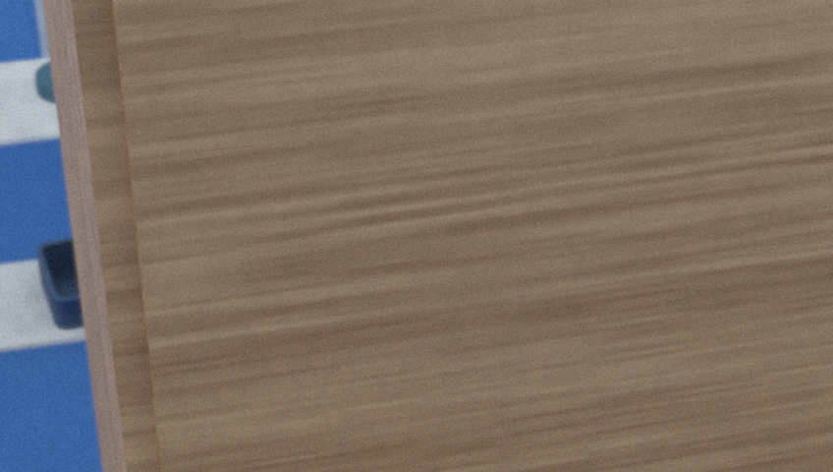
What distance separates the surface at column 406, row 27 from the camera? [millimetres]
218 millimeters
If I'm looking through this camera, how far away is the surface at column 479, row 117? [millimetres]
229 millimeters
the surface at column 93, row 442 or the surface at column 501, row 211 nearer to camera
the surface at column 501, row 211
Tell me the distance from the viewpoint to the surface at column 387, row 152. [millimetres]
228 millimeters
